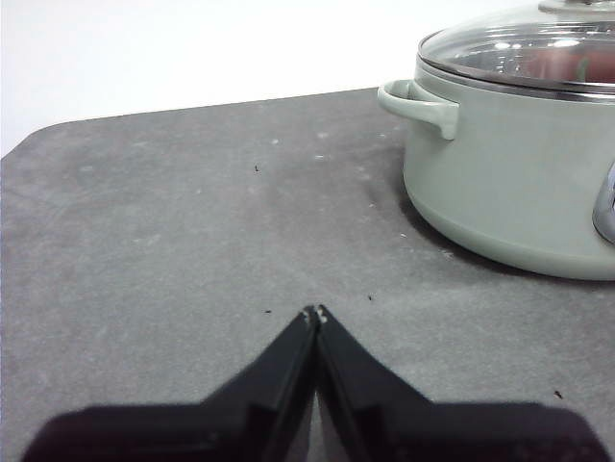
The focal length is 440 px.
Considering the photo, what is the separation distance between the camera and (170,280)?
0.35 metres

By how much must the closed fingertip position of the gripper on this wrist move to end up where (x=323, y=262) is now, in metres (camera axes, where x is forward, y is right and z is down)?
(0.225, 0.007, -0.002)

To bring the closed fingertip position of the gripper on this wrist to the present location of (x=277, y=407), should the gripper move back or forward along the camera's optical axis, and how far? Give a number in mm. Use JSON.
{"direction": "back", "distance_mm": 56}

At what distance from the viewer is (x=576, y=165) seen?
0.839ft

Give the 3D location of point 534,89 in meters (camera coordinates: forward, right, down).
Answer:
(0.252, 0.126, -0.082)

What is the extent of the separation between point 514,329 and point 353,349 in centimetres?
22.1

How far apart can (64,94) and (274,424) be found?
77.7 centimetres

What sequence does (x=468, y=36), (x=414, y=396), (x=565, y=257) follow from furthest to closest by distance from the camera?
1. (x=468, y=36)
2. (x=565, y=257)
3. (x=414, y=396)

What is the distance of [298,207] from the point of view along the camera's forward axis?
0.43 metres

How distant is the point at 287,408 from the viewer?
84 mm

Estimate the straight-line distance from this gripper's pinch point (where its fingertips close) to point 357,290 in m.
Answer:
0.20

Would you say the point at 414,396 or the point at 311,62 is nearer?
the point at 414,396

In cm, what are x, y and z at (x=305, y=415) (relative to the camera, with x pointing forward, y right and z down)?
(11.7, -0.3, 4.9)

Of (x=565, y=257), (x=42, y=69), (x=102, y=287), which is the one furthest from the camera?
(x=42, y=69)

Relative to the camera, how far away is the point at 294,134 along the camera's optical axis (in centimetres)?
60.5

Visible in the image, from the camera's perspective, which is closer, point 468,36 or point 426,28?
point 468,36

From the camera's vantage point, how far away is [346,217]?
41.4 cm

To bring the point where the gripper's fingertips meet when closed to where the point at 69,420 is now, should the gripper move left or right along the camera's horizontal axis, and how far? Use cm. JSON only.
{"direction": "left", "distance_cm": 3.1}

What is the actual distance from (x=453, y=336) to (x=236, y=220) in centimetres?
22.8

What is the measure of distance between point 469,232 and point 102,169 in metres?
0.44

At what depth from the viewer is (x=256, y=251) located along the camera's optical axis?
1.233 ft

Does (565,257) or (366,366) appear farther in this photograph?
(565,257)

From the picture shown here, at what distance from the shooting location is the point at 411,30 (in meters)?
0.76

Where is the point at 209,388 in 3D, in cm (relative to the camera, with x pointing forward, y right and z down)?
(26.1, -6.2, 9.3)

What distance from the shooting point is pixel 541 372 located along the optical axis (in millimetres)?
254

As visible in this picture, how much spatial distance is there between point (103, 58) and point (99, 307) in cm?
51.1

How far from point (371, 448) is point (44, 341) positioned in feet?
1.01
